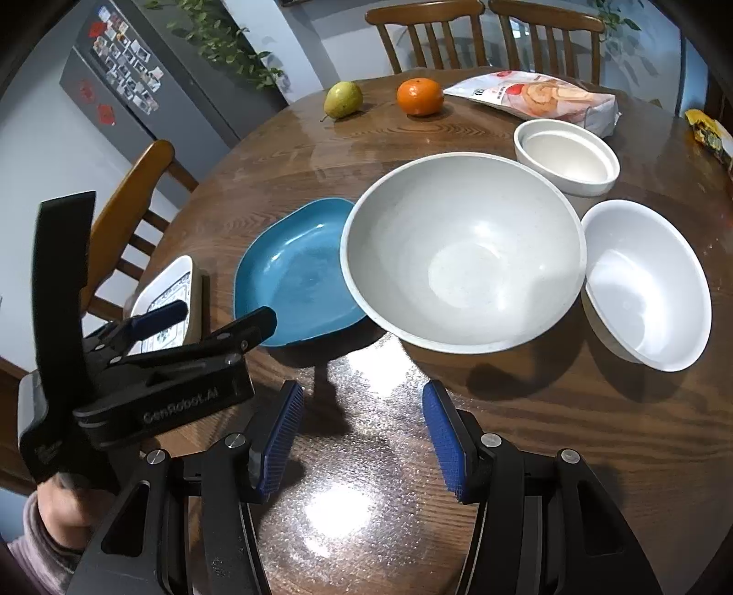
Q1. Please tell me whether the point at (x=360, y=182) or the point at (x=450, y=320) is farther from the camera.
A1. Probably the point at (x=360, y=182).

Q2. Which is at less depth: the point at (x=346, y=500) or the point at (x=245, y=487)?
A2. The point at (x=245, y=487) is the nearer one.

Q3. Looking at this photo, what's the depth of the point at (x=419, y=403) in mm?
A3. Estimated at 166 mm.

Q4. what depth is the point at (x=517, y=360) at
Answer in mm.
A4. Approximately 156 mm.

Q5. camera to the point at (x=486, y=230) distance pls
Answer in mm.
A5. It's about 183 mm away.

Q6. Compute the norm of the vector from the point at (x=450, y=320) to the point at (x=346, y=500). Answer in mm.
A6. That's roughly 134 mm.

